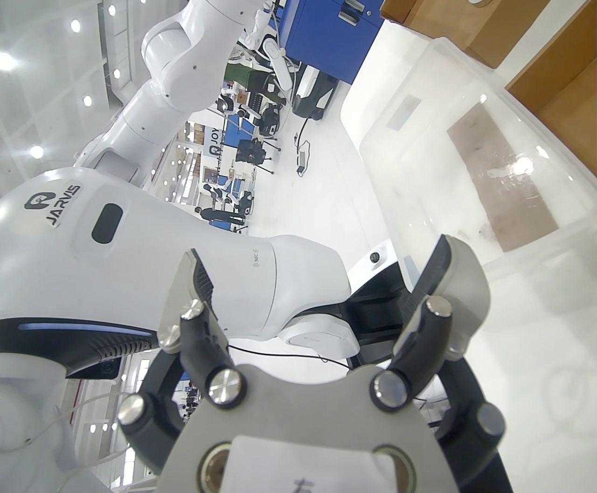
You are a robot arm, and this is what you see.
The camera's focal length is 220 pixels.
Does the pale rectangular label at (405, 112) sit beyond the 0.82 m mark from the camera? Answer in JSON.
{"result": false}
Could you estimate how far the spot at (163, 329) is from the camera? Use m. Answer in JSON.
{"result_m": 0.079}
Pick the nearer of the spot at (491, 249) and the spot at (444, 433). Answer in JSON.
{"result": "spot at (444, 433)"}
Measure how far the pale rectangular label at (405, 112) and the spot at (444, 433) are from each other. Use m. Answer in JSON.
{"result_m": 0.432}
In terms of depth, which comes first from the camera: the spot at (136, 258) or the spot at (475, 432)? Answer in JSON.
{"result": "spot at (475, 432)"}
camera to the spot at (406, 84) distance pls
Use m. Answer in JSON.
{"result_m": 0.339}
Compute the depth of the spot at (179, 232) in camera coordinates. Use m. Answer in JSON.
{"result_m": 0.369}
